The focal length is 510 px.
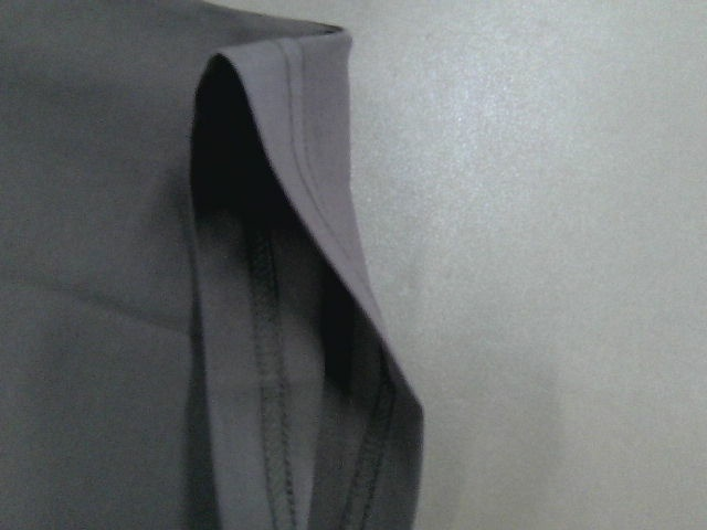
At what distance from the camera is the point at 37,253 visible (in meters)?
0.150

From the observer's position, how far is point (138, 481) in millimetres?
146

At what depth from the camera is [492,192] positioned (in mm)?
178

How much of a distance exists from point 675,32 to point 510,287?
0.128 meters

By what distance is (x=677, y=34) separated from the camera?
0.202 meters

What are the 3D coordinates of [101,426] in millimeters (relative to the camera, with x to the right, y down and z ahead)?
(-73, 47, 146)

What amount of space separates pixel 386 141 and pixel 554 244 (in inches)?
2.71

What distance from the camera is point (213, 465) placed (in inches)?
5.88

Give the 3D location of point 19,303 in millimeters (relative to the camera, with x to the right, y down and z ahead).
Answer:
(-97, 12, 147)

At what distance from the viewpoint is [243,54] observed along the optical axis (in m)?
0.137

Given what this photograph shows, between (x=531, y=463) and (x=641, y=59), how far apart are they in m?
0.157

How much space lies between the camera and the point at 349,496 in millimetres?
153

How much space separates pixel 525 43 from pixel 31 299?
0.614 ft

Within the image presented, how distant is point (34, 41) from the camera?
0.524 feet

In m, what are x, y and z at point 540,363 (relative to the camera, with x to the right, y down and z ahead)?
(0.062, 0.034, 0.172)

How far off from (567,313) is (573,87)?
84 mm

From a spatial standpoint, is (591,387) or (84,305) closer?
(84,305)

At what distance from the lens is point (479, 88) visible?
18.4 centimetres

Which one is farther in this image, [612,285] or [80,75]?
[612,285]

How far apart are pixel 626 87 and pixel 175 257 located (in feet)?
0.576

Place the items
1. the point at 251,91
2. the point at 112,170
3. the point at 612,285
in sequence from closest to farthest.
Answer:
the point at 251,91 → the point at 112,170 → the point at 612,285

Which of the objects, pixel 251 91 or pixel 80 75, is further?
pixel 80 75

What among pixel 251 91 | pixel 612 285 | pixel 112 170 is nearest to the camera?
pixel 251 91
